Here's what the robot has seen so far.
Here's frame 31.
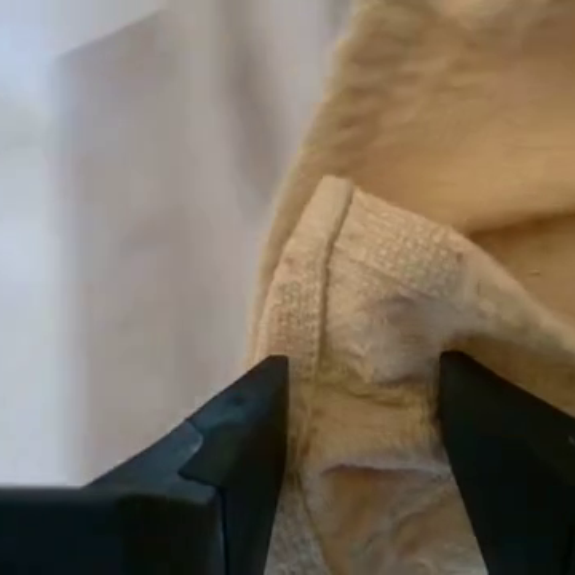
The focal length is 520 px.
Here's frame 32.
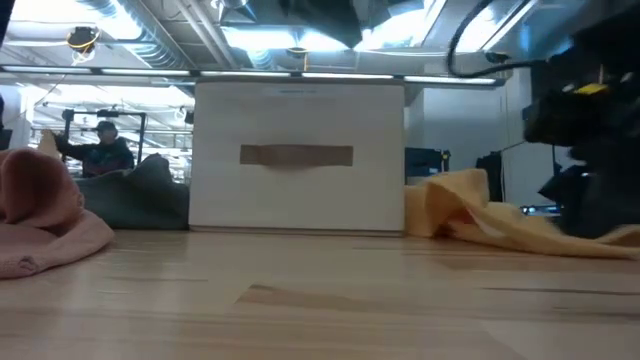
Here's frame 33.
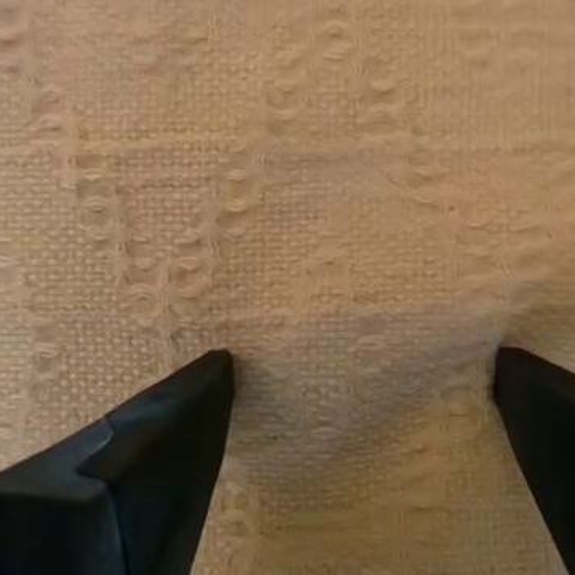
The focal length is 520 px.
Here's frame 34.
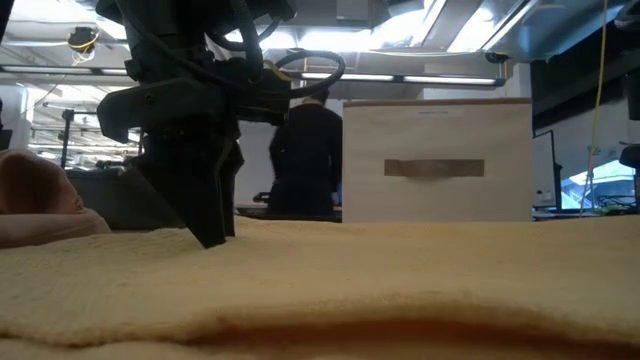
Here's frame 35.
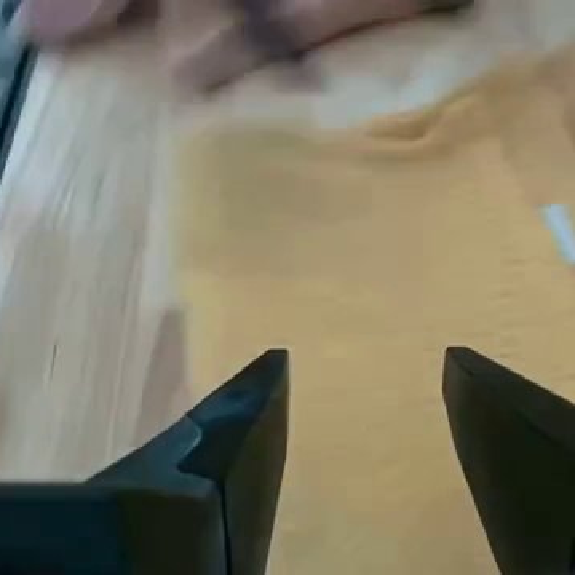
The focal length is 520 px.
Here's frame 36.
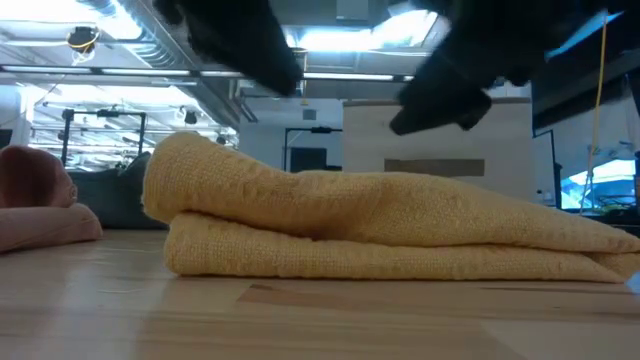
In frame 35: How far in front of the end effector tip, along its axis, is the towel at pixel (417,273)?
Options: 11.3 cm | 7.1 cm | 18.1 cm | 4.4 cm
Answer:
11.3 cm
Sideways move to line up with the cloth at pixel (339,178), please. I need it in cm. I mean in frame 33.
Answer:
0.6 cm to the left
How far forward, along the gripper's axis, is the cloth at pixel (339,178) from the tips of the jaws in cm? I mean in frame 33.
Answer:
0.6 cm
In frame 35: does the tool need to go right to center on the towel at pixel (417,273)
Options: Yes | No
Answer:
Yes
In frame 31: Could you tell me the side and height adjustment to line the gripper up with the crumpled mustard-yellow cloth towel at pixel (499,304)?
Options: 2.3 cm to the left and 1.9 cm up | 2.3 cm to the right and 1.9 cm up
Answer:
2.3 cm to the right and 1.9 cm up
